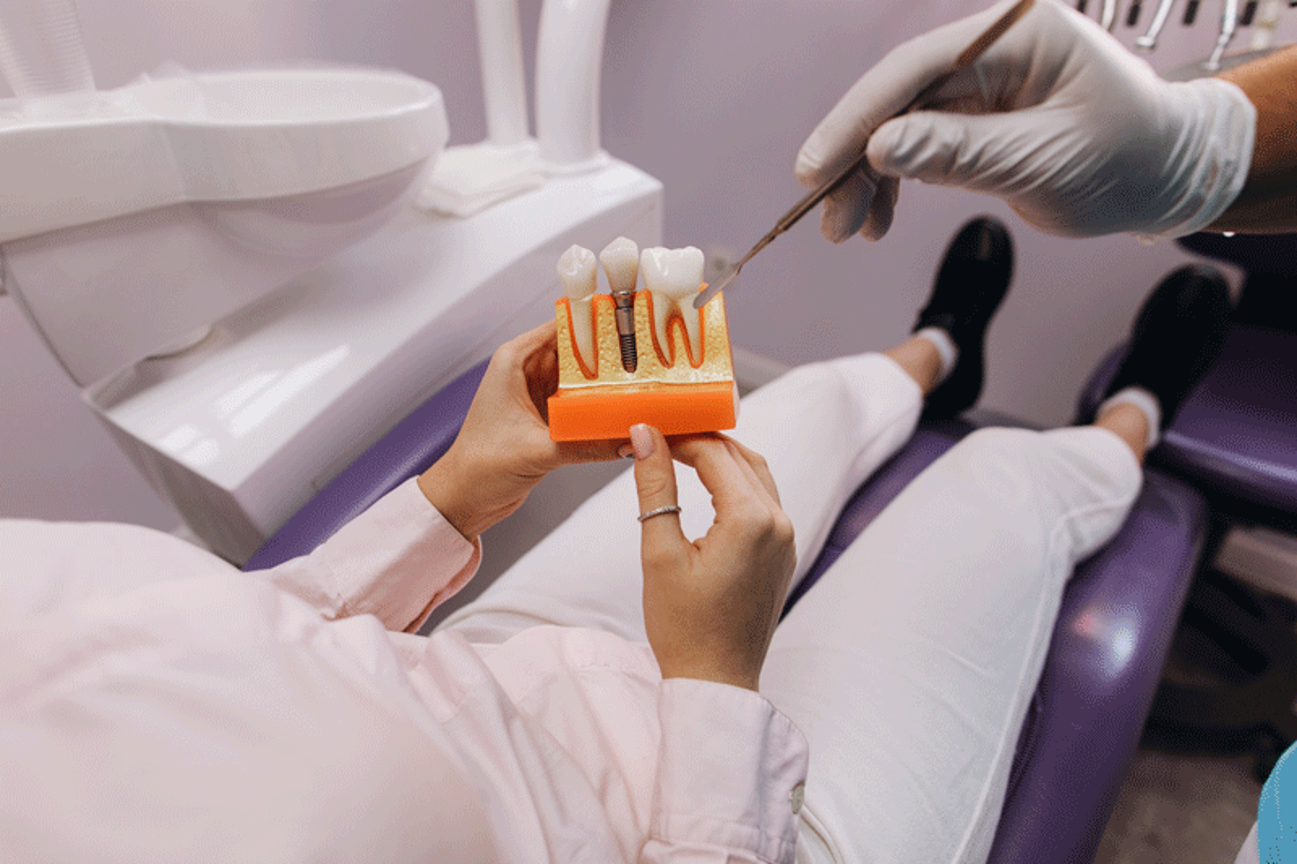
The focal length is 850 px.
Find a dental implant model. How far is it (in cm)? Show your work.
Pixel: (639, 347)
Edge pixels: (612, 242), (665, 433)
Apparent size = √((665 − 612)² + (433 − 242)²) = 198 px
Actual size ≈ 9.1 cm
Distance from the camera = focal length × actual size ÷ apparent size = 850 × 9.1 ÷ 198 = 39.1 cm
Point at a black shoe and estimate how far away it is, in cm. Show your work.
Pixel: (967, 308)
Edge pixels: (945, 415), (986, 216)
Apparent size = √((986 − 945)² + (415 − 216)²) = 203 px
Actual size ≈ 20.3 cm
Distance from the camera = focal length × actual size ÷ apparent size = 850 × 20.3 ÷ 203 = 85.0 cm
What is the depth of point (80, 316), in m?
0.486
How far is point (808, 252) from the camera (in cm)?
98.0
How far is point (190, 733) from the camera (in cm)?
25.3
